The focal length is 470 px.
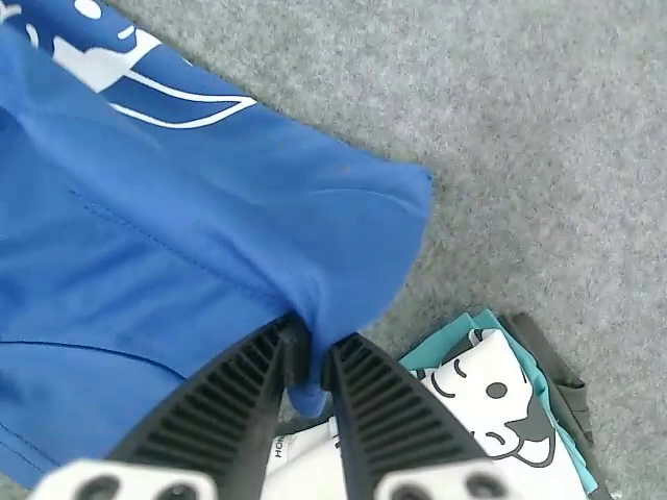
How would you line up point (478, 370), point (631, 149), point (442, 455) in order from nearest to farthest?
point (442, 455) → point (478, 370) → point (631, 149)

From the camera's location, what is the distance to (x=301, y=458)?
23.7cm

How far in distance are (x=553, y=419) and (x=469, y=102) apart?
19.0 centimetres

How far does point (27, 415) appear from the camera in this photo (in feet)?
0.696

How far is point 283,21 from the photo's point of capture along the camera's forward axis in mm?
252

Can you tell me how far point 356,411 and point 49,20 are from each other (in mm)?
228

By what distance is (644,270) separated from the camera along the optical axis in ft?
1.088

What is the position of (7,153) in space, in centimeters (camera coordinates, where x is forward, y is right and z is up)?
(20.5, -14.6, 4.2)

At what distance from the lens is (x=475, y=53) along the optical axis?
28.3cm

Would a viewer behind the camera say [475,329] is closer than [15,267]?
No

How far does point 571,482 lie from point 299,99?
25.5 centimetres

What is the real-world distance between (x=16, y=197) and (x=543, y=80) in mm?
297

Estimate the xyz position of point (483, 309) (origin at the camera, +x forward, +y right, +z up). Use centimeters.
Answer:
(29.9, 8.8, -3.8)

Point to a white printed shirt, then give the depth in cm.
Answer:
[491, 406], 24.6 cm

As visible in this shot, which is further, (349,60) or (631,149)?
(631,149)

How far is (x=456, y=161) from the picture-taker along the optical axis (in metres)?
0.285

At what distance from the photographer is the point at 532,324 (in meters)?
0.301

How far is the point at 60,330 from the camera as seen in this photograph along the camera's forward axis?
0.214m
